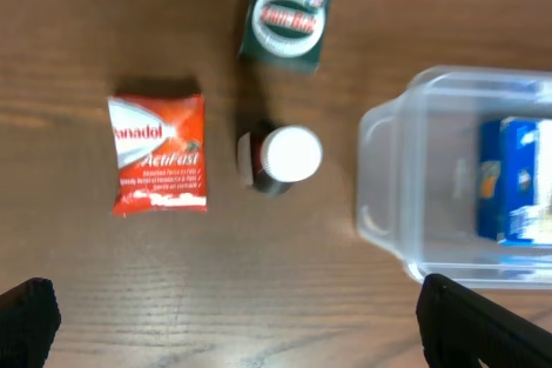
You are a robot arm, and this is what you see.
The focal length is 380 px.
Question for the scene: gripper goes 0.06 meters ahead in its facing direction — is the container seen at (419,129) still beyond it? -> Yes.
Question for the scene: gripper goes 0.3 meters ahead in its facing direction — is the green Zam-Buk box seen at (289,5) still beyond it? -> No.
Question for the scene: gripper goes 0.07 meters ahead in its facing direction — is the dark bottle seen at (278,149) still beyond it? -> Yes.
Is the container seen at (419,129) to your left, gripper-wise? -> No.
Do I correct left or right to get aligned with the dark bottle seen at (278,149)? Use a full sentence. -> With respect to the fingers, the dark bottle seen at (278,149) is located on the right.
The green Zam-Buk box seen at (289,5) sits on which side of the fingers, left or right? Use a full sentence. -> The side of the gripper that the green Zam-Buk box seen at (289,5) is on is the right.
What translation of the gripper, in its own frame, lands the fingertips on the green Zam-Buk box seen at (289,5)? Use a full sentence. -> The fingertips will meet the green Zam-Buk box seen at (289,5) after a gripper-frame move of 0.046 meters to the right, 0.051 meters up and 0.244 meters forward.
